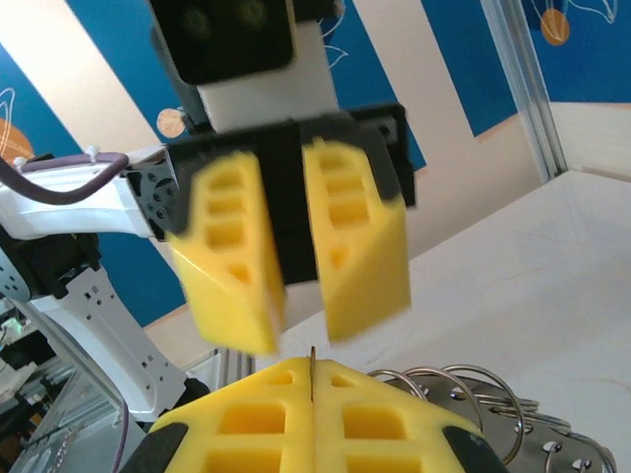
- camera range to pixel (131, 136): 696 mm.
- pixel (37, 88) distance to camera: 650 mm.
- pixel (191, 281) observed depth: 102 mm.
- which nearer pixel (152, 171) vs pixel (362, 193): Pixel (362, 193).
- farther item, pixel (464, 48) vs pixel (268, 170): Pixel (464, 48).
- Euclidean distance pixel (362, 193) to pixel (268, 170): 50 mm.
